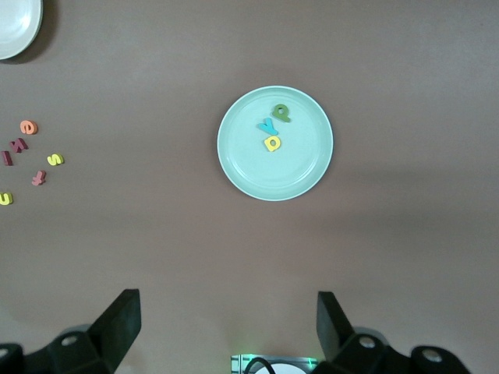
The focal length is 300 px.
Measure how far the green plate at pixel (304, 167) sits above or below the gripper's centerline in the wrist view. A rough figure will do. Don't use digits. Up by five centimetres
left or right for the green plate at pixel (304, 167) Right
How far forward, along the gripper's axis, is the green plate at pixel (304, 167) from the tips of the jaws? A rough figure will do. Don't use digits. Thirty-nine centimetres
